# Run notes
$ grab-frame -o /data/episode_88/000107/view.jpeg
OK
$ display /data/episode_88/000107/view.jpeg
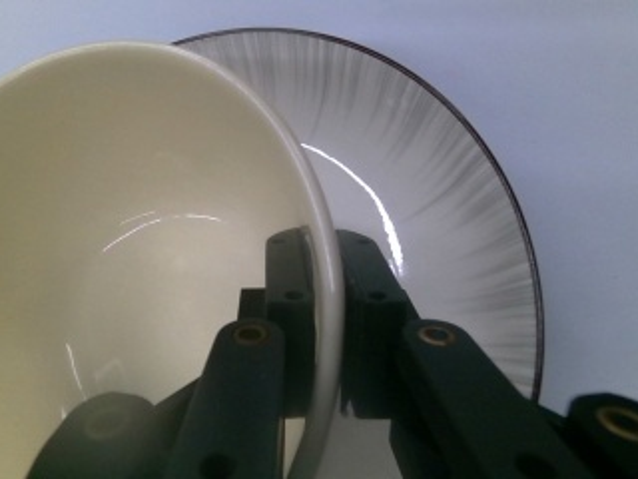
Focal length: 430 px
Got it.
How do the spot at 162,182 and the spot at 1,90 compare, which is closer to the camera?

the spot at 1,90

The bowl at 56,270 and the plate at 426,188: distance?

4.5 in

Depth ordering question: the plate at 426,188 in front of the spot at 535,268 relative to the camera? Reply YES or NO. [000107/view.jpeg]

NO

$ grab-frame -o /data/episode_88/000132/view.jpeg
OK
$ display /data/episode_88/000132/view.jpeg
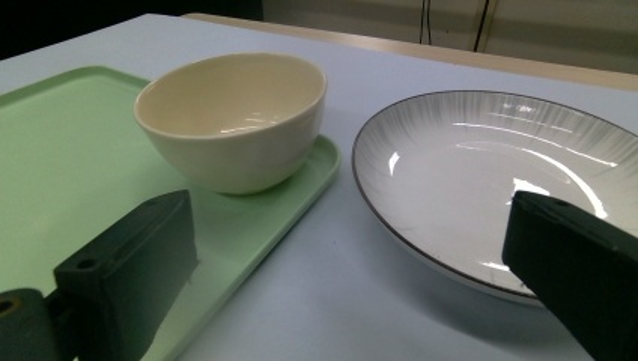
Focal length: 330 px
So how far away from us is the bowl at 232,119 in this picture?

10.6 in

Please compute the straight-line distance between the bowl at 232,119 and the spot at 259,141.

4.3 in

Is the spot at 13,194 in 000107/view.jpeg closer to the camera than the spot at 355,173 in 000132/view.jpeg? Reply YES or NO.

YES

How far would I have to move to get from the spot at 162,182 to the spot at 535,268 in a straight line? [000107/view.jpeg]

4.0 in

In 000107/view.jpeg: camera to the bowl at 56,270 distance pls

4.9 in

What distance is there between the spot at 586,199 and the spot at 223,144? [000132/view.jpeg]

8.8 in

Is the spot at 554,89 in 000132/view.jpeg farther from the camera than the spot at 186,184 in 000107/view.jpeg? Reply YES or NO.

YES

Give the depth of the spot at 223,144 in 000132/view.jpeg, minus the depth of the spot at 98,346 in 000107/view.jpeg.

1.8 in

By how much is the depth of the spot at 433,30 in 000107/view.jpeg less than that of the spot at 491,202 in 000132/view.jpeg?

1.4 in

